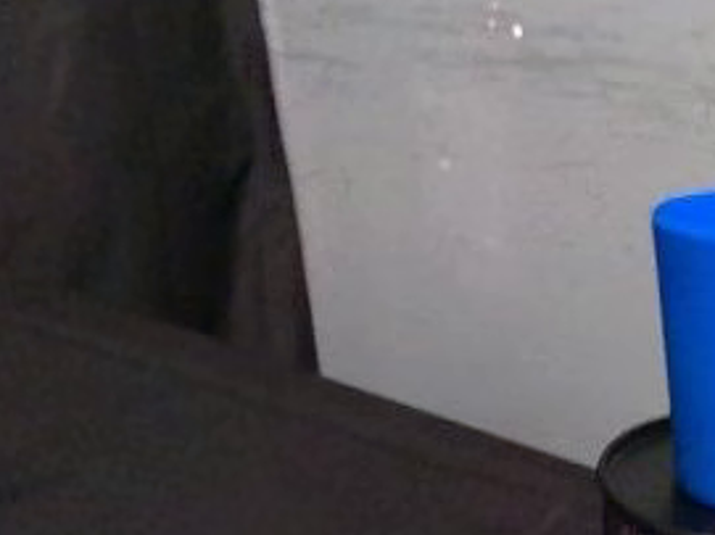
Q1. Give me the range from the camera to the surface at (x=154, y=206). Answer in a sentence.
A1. It's 99.3 centimeters away.

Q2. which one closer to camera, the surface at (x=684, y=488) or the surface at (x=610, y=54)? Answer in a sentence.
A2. The surface at (x=684, y=488) is closest.

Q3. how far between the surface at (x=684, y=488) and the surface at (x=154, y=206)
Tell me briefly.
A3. Approximately 76.2 centimeters.

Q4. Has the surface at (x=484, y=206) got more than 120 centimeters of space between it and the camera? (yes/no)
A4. no

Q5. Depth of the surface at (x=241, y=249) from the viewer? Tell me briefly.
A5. Close to 106.9 centimeters.

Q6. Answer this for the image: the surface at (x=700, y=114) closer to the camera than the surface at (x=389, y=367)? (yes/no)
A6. yes

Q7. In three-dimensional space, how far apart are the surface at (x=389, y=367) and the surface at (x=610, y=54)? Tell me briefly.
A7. Close to 42.2 centimeters.

